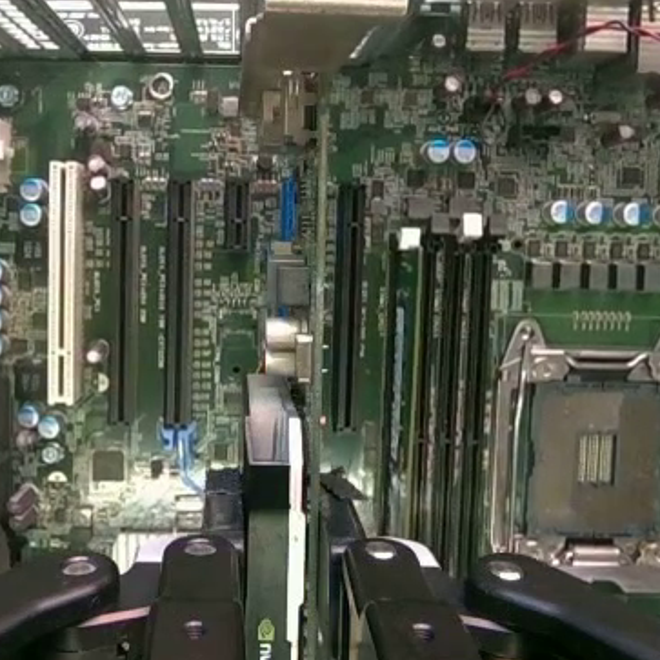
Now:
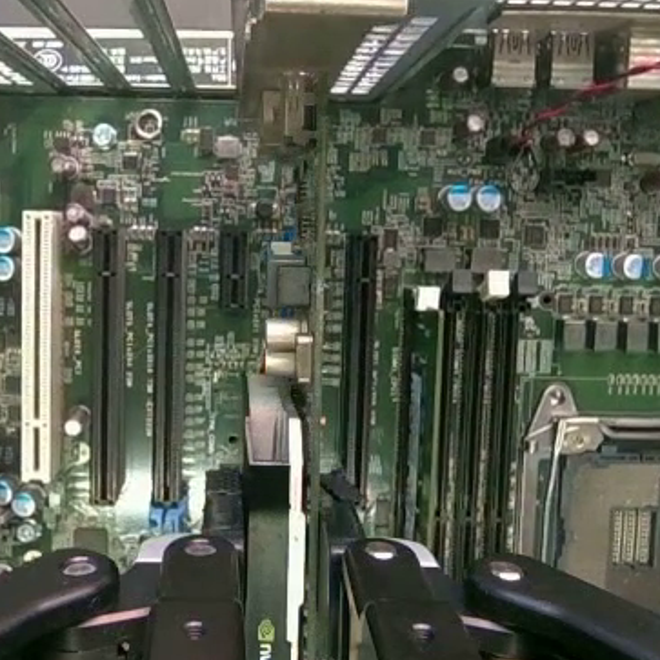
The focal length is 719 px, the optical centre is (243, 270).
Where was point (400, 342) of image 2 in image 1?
[387, 282]
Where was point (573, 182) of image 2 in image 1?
[539, 137]
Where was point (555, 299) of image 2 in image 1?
[525, 243]
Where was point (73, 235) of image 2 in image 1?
[94, 184]
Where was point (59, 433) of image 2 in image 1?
[80, 364]
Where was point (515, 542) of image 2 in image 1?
[490, 465]
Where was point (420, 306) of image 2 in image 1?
[403, 245]
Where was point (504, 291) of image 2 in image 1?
[478, 232]
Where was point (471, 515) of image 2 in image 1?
[450, 438]
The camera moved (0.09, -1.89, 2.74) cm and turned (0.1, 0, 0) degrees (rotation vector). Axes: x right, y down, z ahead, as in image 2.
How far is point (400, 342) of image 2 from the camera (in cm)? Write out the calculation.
Match in image 1: (387, 282)
Lens distortion: small
With the camera's turn undone = (387, 282) rotated by (-0.1, 0, 0) degrees = (387, 283)
Parallax in y = 283 - 342 = -59 px
Pixels from centre = 283 - 270 = 13 px
Depth = (focal length · move down - pixels from centre · move ahead) / parallax = (719 · (-1.89) - 13 · 2.74) / (-59) = (-1358.91 - 35.62) / (-59) = -1394.53 / (-59) = 23.6 cm
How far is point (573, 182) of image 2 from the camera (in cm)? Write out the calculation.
Match in image 1: (539, 137)
Lens distortion: small
With the camera's turn undone = (539, 137) rotated by (-0.1, 0, 0) degrees = (539, 138)
Parallax in y = 138 - 182 = -44 px
Pixels from centre = 138 - 270 = -132 px
Depth = (focal length · move down - pixels from centre · move ahead) / parallax = (719 · (-1.89) - (-132) · 2.74) / (-44) = (-1358.91 - (-361.68)) / (-44) = -997.23 / (-44) = 22.7 cm
